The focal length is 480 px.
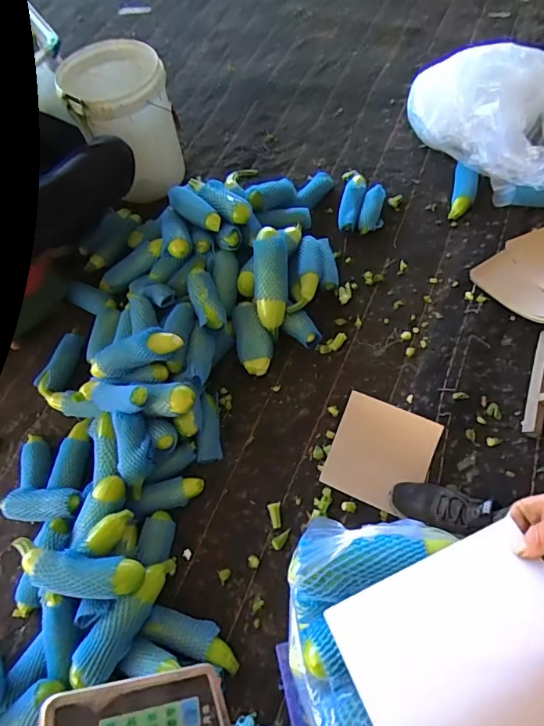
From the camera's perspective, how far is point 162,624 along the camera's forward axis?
2.904ft

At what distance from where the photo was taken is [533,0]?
1.30 metres

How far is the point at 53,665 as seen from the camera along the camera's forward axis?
32.48 inches

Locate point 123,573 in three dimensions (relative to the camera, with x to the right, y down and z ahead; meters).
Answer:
(-0.265, 0.375, 0.854)

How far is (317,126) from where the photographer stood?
4.911ft

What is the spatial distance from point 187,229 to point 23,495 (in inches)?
27.86

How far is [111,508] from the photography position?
95.5 cm

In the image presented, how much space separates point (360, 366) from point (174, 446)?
472 mm

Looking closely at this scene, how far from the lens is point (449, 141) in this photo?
126.4 centimetres

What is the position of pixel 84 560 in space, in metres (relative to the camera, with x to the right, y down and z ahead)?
(-0.341, 0.358, 0.866)

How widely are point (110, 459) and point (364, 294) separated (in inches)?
28.68

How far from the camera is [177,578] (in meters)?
0.96

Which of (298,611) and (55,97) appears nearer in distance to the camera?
(298,611)

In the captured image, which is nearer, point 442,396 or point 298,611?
point 298,611

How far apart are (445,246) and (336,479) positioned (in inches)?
27.43

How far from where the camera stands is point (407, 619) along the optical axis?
443 millimetres

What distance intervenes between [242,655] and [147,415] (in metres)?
0.50

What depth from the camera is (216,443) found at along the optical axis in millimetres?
1086

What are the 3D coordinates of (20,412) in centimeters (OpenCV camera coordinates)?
(-63.1, 12.5, 119.9)

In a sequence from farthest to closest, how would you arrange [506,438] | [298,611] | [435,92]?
1. [435,92]
2. [506,438]
3. [298,611]

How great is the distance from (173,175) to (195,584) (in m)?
1.10

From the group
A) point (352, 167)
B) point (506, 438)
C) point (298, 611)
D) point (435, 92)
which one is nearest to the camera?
point (298, 611)

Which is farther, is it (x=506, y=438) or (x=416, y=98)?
(x=416, y=98)
